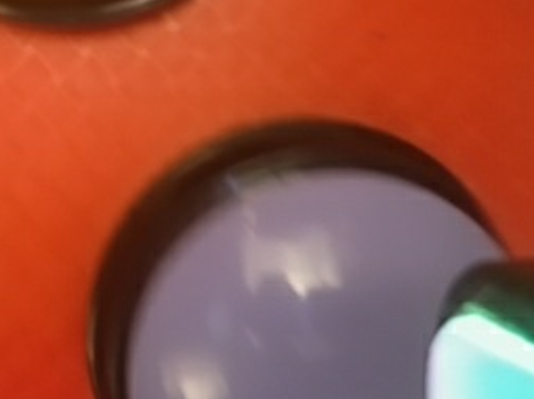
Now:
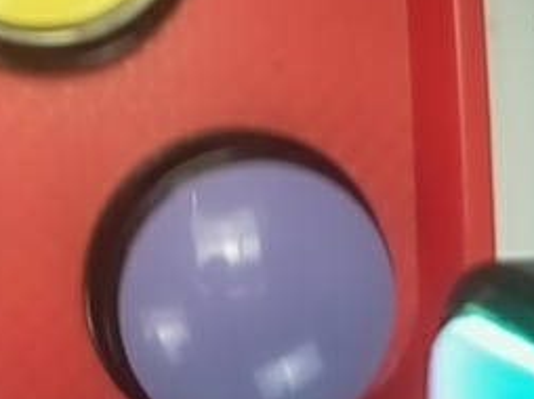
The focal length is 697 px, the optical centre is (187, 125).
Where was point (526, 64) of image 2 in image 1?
out of view
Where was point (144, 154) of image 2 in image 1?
[184, 148]
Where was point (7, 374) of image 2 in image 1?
out of view
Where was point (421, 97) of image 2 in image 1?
out of view
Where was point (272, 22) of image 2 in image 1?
out of view
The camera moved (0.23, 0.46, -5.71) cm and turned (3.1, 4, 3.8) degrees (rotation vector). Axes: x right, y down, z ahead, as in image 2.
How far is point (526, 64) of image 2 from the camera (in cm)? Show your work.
Same point in image 1: out of view, so can't triangulate
Estimated depth ≈ 22.6 cm
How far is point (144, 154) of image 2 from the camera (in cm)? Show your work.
Same point in image 1: (184, 148)
Lens distortion: small
Without the rotation = (184, 148) rotated by (-3.1, -4, -3.8) degrees = (138, 188)
Shift in y = 188 − 154 = 34 px
Pixels from centre = 188 − 125 = 63 px
Depth = (focal length × move down − pixels from centre × move ahead) / shift = (697 × 0.46 − 63 × (-5.71)) / 34 = (320.62 − (-359.73)) / 34 = 680.35 / 34 = 20.0 cm
